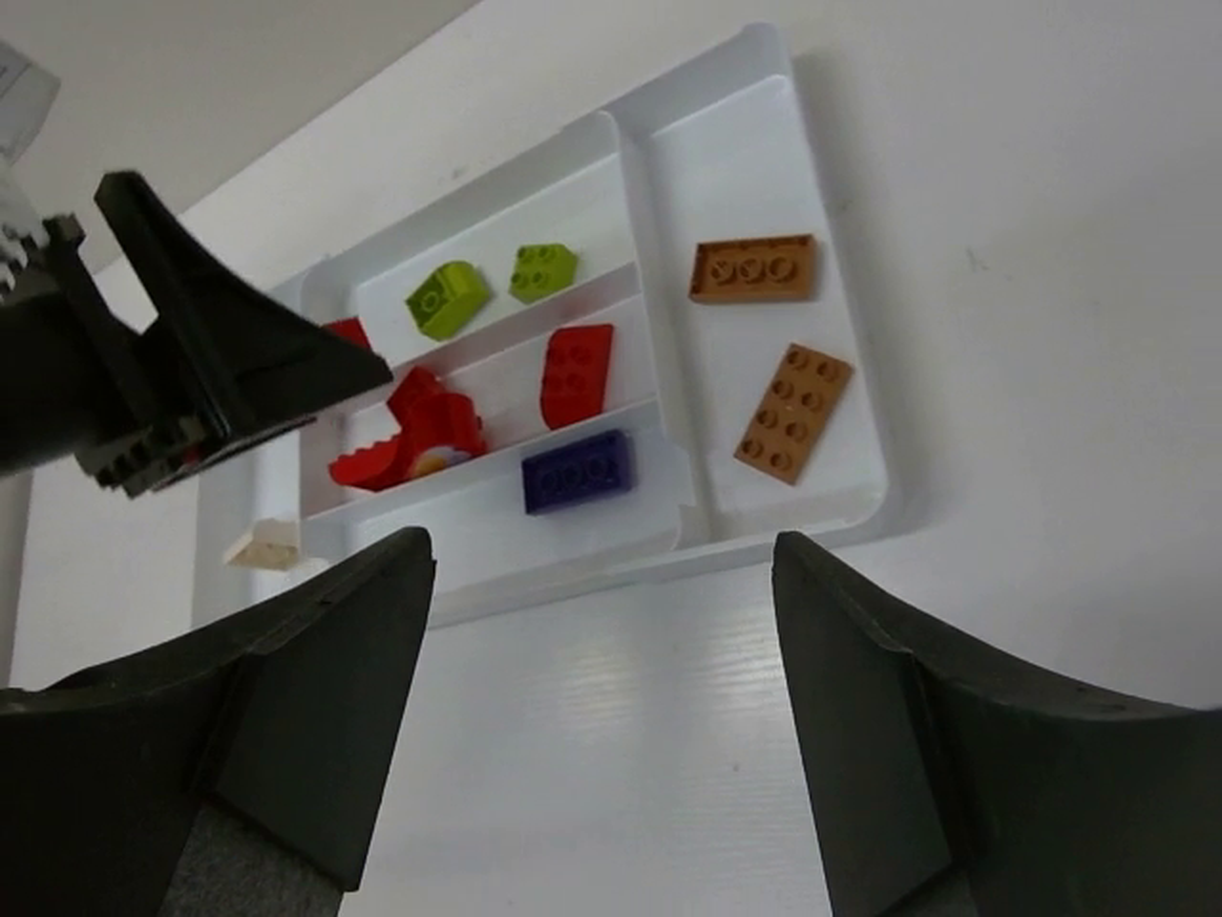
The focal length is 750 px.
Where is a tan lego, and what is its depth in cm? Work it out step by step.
Position in the image: (804, 392)
Edge pixels: (764, 470), (823, 354)
Apparent size = sqrt((823 - 764)^2 + (470 - 354)^2) = 130 px
Physical size ≈ 6.2 cm
Distance = focal length * physical size / apparent size = 750 * 6.2 / 130 = 35.8 cm
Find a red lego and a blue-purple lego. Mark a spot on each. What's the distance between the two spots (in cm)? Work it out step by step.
Red lego: pixel (579, 352), depth ≈ 41.5 cm
Blue-purple lego: pixel (587, 469), depth ≈ 40.0 cm
Gap in the image plane ≈ 6.4 cm
Depth gap = 41.5 - 40.0 = 1.5 cm
Total distance = sqrt(gap in the image plane^2 + depth gap^2) = sqrt(6.4^2 + 1.5^2) = 6.6 cm
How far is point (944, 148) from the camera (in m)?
0.36
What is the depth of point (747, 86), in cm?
42.0
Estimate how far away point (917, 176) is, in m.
0.36
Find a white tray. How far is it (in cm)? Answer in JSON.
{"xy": [697, 157], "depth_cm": 42.8}
